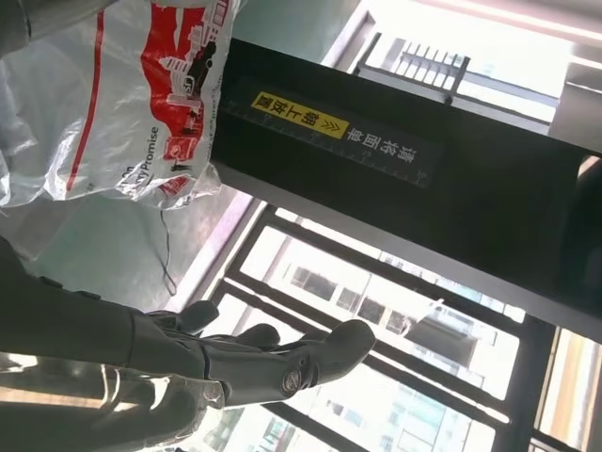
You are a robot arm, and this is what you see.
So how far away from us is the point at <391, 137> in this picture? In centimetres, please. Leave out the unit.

28.9

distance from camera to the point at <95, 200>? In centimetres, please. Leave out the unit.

34.8

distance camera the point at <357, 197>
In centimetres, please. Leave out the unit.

27.4

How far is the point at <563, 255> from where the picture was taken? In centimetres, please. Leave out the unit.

25.1

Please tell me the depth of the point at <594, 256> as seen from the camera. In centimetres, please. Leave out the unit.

25.0

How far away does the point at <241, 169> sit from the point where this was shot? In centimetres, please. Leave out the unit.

28.3

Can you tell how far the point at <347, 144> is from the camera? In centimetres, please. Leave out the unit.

28.8

